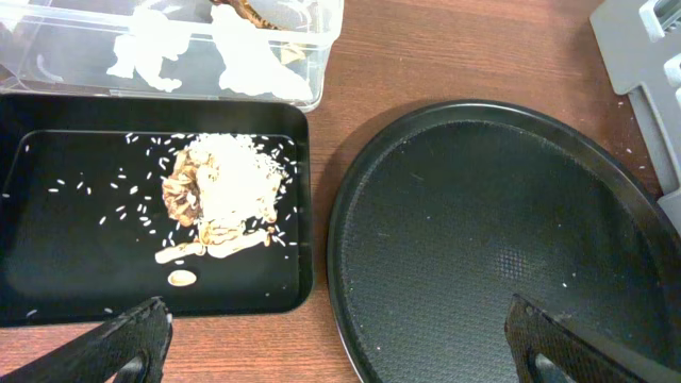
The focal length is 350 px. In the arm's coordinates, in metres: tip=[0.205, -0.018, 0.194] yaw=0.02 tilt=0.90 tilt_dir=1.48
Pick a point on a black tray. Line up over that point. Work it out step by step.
Black tray: pixel (81, 270)
Where the gripper would land: (302, 339)
Gap right in the image ≈ -0.179 m
Gap up in the image ≈ 0.047 m
Image right, in the arm's axes = (cos(yaw), sin(yaw)) = (cos(0.02), sin(0.02)) = (1.000, 0.020)
Image up, in the arm's axes = (-sin(yaw), cos(yaw)) = (-0.020, 1.000)
Move = gap right · image right + gap up · image up = -0.179 · (1.000, 0.020) + 0.047 · (-0.020, 1.000) = (-0.180, 0.043) m
Target = tip + move = (0.205, -0.018) + (-0.180, 0.043) = (0.025, 0.025) m
Distance to move = √((-0.180)² + 0.043²) = 0.185 m
Lined up before moving (within 0.02 m)? 0.185 ≥ 0.02, so no
